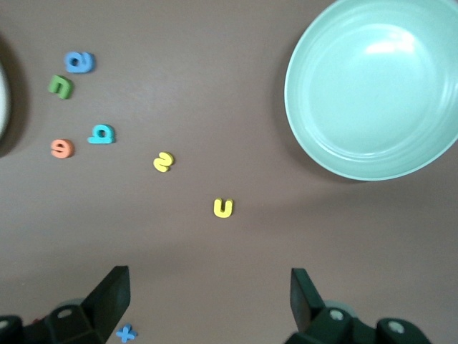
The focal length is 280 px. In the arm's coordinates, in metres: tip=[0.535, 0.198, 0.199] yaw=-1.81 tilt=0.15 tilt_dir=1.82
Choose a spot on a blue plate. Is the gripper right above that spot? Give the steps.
Blue plate: pixel (371, 85)
Spot straight below the gripper: (241, 190)
Error right in the picture ≈ 0.148 m
Error up in the picture ≈ 0.128 m
Picture right, in the arm's axes = (cos(yaw), sin(yaw)) = (cos(-1.81), sin(-1.81)) = (-0.237, -0.972)
Picture up, in the arm's axes = (-sin(yaw), cos(yaw)) = (0.972, -0.237)
Move = error right * picture right + error up * picture up = 0.148 * (-0.237, -0.972) + 0.128 * (0.972, -0.237) = (0.089, -0.174) m
New position = tip + move = (0.535, 0.198) + (0.089, -0.174) = (0.624, 0.024) m
Length of the move = sqrt(0.089^2 + (-0.174)^2) = 0.195 m
Lined up (within 0.02 m)? 0.195 >= 0.02, so no
